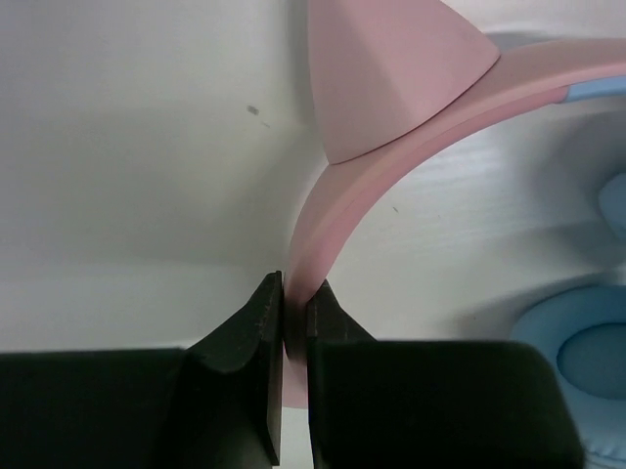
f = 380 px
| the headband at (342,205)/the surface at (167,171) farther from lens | surface at (167,171) |
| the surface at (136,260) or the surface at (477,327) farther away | surface at (477,327) |
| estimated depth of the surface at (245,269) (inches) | 6.1 |
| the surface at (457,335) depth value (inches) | 7.7 |
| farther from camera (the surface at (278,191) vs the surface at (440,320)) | surface at (440,320) |
